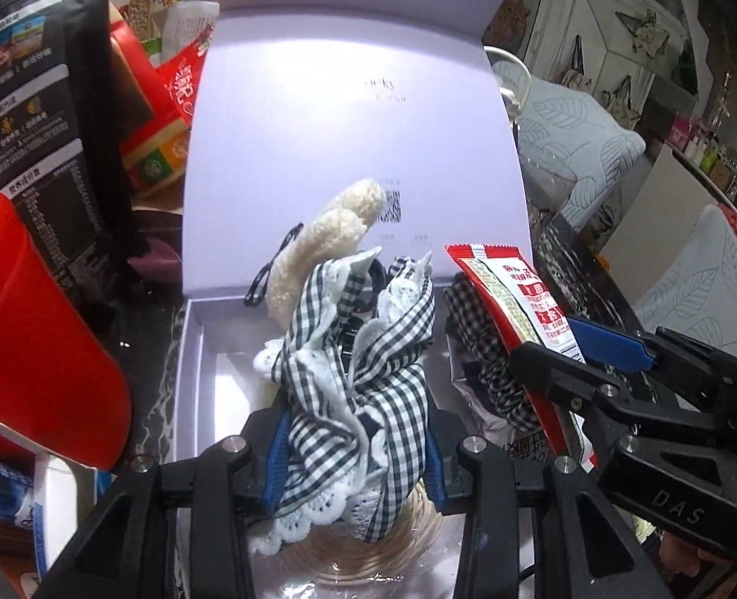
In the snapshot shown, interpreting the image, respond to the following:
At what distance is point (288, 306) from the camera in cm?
10.0

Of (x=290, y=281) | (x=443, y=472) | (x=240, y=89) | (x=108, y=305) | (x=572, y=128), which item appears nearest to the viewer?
(x=443, y=472)

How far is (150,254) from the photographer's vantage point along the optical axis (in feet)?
0.62

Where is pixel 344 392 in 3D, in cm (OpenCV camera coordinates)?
(-0.6, 2.5, 8.1)

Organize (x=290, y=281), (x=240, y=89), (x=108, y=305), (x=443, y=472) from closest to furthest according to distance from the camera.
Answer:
1. (x=443, y=472)
2. (x=290, y=281)
3. (x=240, y=89)
4. (x=108, y=305)

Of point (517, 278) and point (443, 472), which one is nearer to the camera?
point (443, 472)

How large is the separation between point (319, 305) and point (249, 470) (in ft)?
0.16

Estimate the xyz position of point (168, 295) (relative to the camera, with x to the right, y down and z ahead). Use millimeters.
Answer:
(-155, -3, 209)

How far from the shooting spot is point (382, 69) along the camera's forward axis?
173mm

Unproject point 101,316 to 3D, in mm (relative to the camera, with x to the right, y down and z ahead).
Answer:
(-196, 12, 170)

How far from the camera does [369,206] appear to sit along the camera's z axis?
0.353 ft

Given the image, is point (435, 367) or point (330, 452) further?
point (435, 367)

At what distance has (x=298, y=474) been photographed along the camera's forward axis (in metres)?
0.08

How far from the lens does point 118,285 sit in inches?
7.15

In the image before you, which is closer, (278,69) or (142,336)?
(278,69)

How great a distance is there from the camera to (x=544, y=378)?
0.11 metres

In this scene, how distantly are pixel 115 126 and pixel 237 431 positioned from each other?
0.645 ft

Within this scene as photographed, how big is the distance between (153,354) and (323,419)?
168 millimetres

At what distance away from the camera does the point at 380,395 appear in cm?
8.5

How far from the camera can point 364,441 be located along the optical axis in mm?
78

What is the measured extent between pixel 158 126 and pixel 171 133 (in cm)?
1.1

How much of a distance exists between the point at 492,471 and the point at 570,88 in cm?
211.5

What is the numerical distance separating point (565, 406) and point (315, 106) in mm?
199
